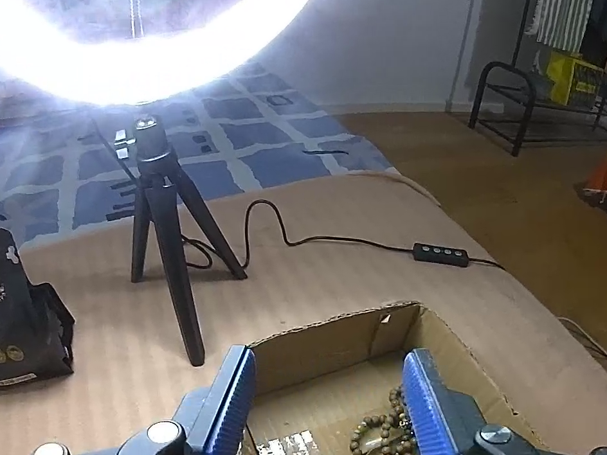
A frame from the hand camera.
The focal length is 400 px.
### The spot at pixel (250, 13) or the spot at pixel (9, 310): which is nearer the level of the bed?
The spot at pixel (9, 310) is lower.

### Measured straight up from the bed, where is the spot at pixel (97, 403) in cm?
It's 0.0 cm up.

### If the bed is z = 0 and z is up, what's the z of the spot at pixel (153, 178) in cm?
Its height is 14.6 cm.

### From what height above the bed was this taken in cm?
It's 28.5 cm up.

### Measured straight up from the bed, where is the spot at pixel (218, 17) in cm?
It's 26.4 cm up.

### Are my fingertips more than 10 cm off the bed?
Yes

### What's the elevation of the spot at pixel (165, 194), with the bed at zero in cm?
Its height is 13.4 cm.

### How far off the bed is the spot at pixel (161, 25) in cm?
It's 26.1 cm up.

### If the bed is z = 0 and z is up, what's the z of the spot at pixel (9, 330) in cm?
Its height is 6.6 cm.

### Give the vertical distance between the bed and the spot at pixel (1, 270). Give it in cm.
It's 11.5 cm up.

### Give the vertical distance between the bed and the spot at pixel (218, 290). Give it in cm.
It's 0.0 cm up.

